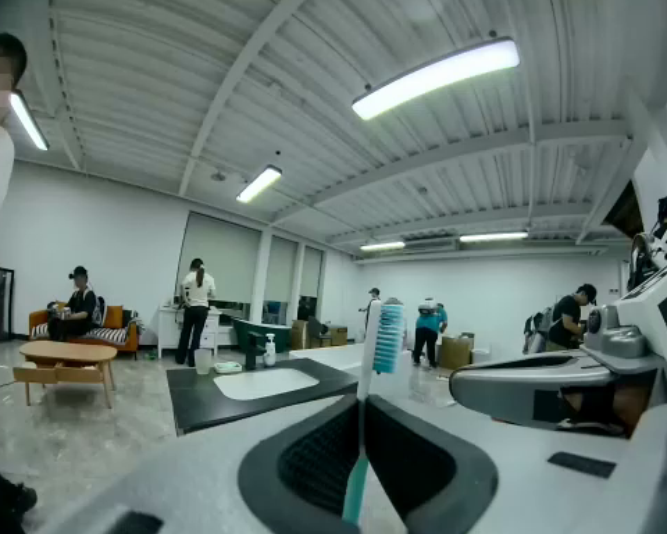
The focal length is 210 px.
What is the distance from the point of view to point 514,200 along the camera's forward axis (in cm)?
245.6

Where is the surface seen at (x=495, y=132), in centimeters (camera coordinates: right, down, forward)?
(151.9, -137.5, 154.4)

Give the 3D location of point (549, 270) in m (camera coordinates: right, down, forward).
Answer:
(4.366, -0.072, 3.004)

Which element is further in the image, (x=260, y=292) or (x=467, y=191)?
(x=260, y=292)

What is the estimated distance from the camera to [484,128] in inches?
61.29

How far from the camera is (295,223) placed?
485.6 cm

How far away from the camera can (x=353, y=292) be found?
20.642 ft

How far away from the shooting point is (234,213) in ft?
13.933

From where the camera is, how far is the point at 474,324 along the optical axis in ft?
12.728

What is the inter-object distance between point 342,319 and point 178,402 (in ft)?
18.506

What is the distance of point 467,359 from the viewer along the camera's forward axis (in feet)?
11.154

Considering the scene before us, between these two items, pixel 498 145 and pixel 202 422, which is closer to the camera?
pixel 202 422

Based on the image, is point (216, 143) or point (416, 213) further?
point (416, 213)

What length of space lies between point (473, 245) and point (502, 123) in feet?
10.574

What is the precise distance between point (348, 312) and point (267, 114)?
5.283 metres

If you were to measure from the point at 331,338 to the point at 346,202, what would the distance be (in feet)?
9.236

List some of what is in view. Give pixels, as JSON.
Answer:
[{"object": "toothbrush", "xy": [382, 356]}]

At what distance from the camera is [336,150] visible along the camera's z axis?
237.0cm
